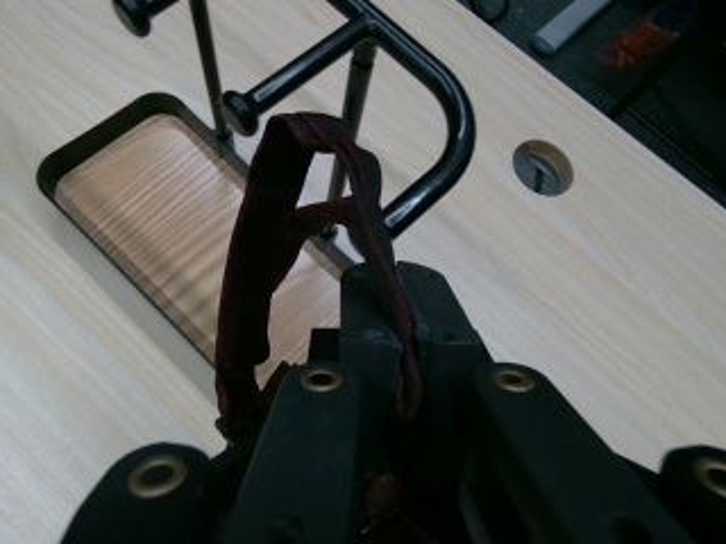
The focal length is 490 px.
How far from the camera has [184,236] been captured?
30.2 centimetres

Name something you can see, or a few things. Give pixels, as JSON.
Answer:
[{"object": "dark red strap", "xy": [289, 227]}]

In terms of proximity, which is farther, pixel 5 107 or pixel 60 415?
pixel 5 107

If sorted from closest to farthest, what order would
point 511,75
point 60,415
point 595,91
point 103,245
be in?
point 60,415, point 103,245, point 511,75, point 595,91

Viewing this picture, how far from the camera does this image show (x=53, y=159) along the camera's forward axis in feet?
0.930

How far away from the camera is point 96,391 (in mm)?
270

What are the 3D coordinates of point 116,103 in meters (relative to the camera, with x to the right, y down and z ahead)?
(-0.171, -0.118, 0.335)

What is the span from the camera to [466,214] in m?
0.354

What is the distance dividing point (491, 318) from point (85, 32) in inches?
13.92

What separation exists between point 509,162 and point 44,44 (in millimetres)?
349

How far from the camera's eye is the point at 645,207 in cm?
38.5

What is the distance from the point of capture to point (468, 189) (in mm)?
362

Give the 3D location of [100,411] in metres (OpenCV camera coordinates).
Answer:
(-0.146, 0.078, 0.267)

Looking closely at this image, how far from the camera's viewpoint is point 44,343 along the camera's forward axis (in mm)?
274

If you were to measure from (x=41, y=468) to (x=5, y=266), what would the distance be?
12.1 cm

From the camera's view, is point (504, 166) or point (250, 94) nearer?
point (250, 94)

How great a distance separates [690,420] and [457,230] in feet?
0.646

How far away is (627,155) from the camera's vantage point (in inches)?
15.77
